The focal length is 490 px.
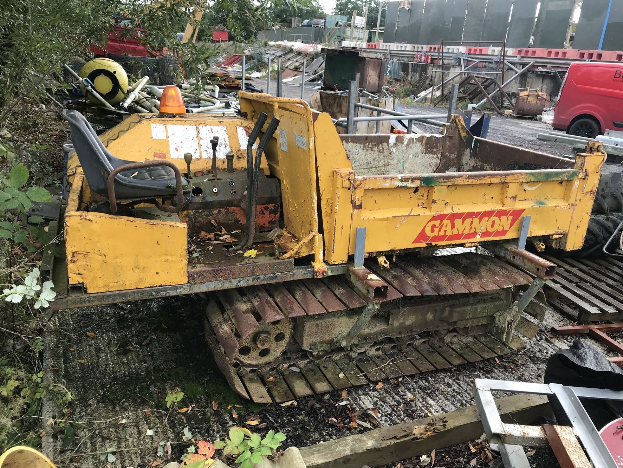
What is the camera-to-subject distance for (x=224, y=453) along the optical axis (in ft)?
7.68

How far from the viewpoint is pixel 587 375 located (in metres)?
2.74

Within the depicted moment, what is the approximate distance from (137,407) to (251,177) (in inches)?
65.9

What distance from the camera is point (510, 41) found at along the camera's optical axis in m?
25.1

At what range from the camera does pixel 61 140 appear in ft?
24.1

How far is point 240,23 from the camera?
654 centimetres

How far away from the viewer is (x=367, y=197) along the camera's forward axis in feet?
10.5

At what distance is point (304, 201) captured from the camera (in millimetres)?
3307

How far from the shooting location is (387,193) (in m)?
3.24

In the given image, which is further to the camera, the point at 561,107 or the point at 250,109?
the point at 561,107

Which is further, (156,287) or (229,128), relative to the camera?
(229,128)

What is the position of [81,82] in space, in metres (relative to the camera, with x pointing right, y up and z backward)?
(-3.48, 2.30, -7.46)

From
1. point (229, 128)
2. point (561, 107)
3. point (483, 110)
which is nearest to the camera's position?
point (229, 128)

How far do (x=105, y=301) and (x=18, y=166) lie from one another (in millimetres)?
1213

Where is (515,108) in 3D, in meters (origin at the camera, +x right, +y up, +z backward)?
(7.34, 4.51, -17.73)

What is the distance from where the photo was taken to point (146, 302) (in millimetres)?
4391

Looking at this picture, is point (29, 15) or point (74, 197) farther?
point (29, 15)

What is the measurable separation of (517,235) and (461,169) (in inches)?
55.0

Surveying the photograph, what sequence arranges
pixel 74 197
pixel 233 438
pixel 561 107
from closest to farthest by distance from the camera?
pixel 233 438
pixel 74 197
pixel 561 107

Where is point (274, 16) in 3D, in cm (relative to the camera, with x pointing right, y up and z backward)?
(-51, 297, -673)

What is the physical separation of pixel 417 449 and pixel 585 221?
2299 millimetres

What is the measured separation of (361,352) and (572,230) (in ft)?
6.32

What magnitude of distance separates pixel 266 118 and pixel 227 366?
1760 mm
